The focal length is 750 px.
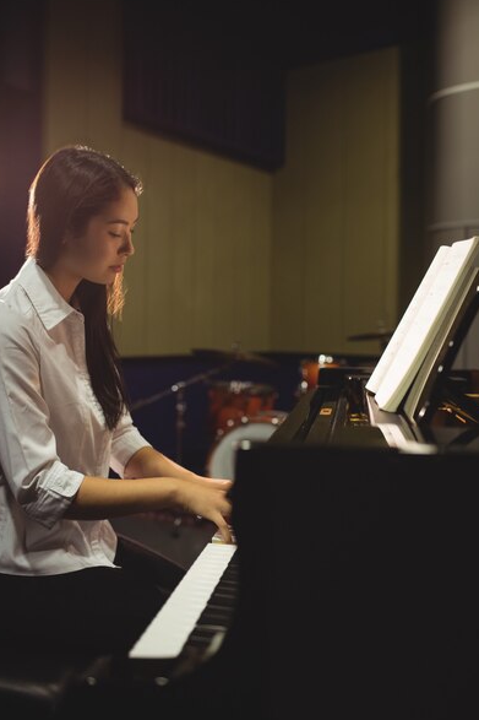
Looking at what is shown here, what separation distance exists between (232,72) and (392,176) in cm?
167

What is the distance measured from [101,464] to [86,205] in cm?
61

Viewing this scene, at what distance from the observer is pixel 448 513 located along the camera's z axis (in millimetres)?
938

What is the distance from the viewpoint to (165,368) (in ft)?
19.8

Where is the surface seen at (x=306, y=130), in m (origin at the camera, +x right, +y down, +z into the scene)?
(0.64, -2.16, 7.06)

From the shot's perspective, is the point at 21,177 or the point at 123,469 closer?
the point at 123,469

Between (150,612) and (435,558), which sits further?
(150,612)

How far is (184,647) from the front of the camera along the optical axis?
1.07 meters

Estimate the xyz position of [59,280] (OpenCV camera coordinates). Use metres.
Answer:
(-0.42, -0.19, 1.77)

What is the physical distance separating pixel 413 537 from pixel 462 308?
2.14ft

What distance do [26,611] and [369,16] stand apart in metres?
5.75

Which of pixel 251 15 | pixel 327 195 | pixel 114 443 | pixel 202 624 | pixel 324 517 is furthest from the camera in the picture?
pixel 327 195

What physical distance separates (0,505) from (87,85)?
450cm

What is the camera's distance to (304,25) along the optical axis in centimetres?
619

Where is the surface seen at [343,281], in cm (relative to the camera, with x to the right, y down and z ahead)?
(96, -72, 690)

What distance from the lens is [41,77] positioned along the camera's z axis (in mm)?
5107

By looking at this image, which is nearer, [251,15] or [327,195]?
[251,15]

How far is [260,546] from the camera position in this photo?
3.13ft

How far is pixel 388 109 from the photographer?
6585mm

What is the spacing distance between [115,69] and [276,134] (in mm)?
1891

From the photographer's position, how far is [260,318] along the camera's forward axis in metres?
7.26

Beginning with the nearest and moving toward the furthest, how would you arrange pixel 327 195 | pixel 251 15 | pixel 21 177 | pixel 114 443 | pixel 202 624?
1. pixel 202 624
2. pixel 114 443
3. pixel 21 177
4. pixel 251 15
5. pixel 327 195

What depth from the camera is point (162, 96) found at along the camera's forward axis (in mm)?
5881
